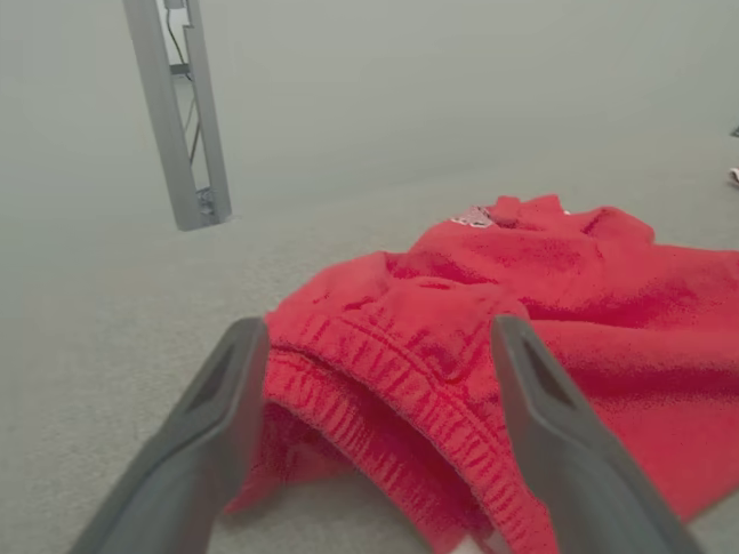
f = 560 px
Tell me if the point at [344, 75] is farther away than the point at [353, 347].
yes
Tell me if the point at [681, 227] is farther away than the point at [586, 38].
no
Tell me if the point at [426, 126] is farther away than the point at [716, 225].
yes
